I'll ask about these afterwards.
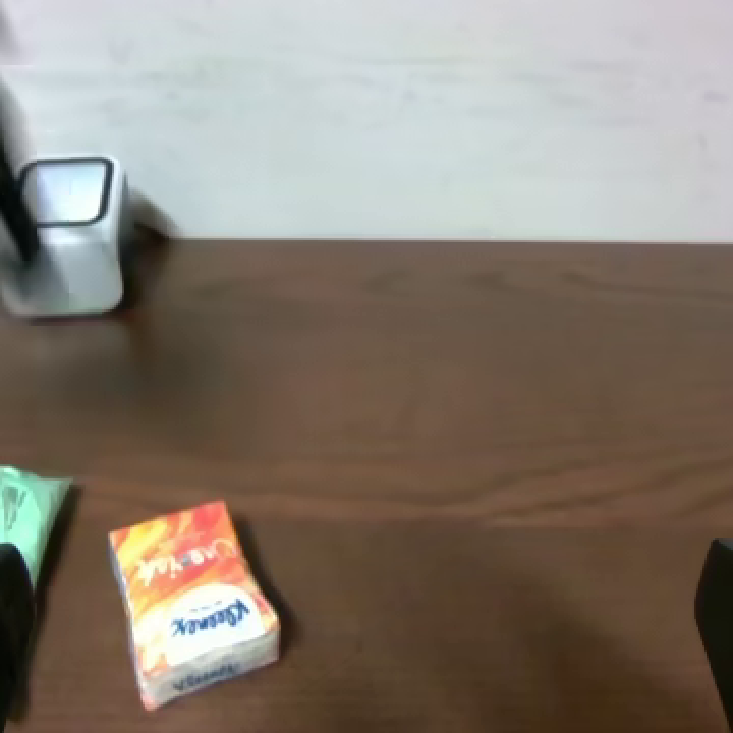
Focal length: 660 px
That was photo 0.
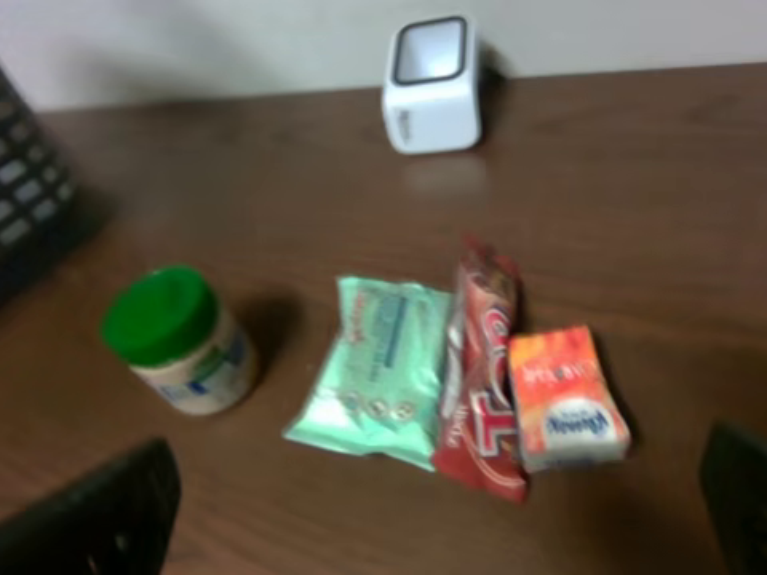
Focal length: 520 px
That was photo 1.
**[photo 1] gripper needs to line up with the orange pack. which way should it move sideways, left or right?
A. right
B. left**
A

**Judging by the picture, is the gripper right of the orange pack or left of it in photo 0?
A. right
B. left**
A

